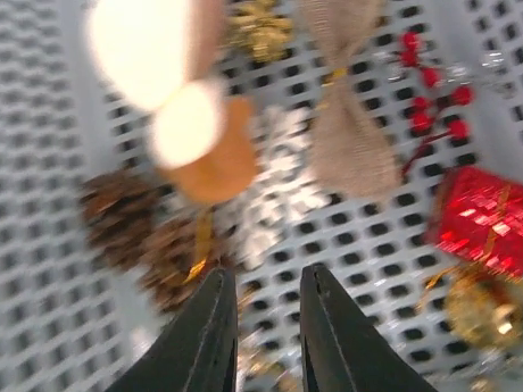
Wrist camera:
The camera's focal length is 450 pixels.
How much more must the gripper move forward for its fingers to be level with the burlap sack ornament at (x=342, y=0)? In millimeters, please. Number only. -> 148
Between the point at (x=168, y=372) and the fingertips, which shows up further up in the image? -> the fingertips
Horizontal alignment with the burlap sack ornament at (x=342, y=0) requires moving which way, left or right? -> right
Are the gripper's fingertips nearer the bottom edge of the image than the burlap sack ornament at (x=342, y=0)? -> yes
